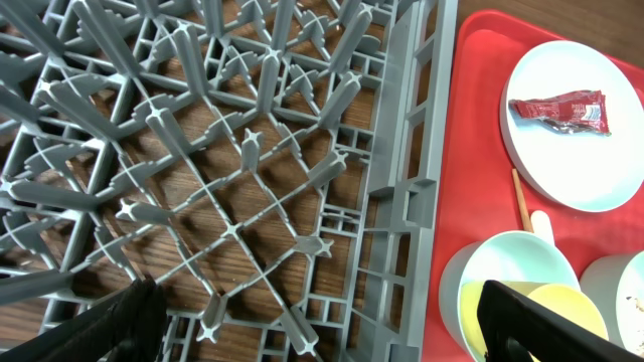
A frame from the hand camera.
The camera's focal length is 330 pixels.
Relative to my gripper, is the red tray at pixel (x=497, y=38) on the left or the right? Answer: right
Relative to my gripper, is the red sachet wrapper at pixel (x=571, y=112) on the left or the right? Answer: right
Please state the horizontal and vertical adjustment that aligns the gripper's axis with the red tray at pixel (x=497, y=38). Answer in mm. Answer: right by 190 mm / up by 57 mm
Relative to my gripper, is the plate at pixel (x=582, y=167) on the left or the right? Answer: right
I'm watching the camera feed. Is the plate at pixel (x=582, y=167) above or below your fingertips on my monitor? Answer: above
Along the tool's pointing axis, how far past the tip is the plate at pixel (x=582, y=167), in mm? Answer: approx. 249 mm
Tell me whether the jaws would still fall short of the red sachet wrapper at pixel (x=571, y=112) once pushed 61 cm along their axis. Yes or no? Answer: no
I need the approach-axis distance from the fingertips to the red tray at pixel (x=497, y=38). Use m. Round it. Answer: approx. 0.32 m
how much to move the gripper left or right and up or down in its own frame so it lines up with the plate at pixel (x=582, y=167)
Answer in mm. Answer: right by 279 mm / down by 67 mm
